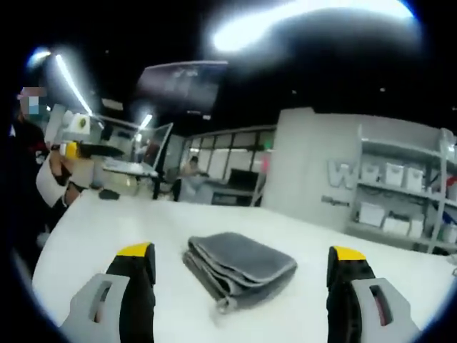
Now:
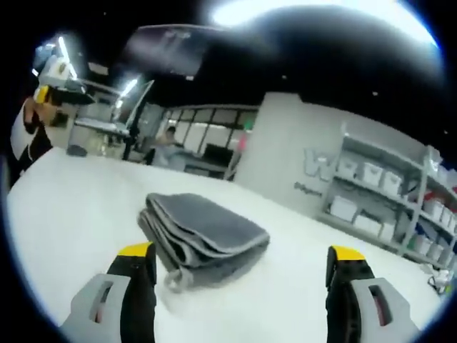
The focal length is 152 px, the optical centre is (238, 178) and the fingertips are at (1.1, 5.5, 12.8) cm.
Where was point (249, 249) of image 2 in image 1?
[280, 276]
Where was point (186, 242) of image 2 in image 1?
[228, 277]
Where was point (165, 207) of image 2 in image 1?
[207, 249]
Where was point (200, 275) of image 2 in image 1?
[242, 301]
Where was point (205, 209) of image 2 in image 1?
[241, 246]
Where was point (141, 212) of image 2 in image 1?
[185, 253]
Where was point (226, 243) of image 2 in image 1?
[260, 274]
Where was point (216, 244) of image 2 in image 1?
[252, 276]
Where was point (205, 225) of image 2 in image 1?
[242, 261]
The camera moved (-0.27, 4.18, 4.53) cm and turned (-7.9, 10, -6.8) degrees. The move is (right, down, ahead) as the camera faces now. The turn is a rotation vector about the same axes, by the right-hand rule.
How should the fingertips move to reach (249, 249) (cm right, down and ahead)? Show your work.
Same point in image 1: (280, 276)
Lens distortion: too large to triangulate
Depth by eye ≈ 21.2 cm
Right of the camera ≈ 1.7 cm
Down from the camera ≈ 10.9 cm
Offset = (right, down, depth) − fingertips = (1.7, 10.9, 21.2) − (1.1, 5.5, 12.8) = (0.6, 5.4, 8.4) cm
Between the fingers? no
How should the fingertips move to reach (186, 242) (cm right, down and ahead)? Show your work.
Same point in image 1: (228, 277)
Lens distortion: too large to triangulate
Depth by eye ≈ 15.8 cm
Right of the camera ≈ -6.0 cm
Down from the camera ≈ 7.5 cm
Offset = (right, down, depth) − fingertips = (-6.0, 7.5, 15.8) − (1.1, 5.5, 12.8) = (-7.1, 2.0, 3.0) cm
Between the fingers? no
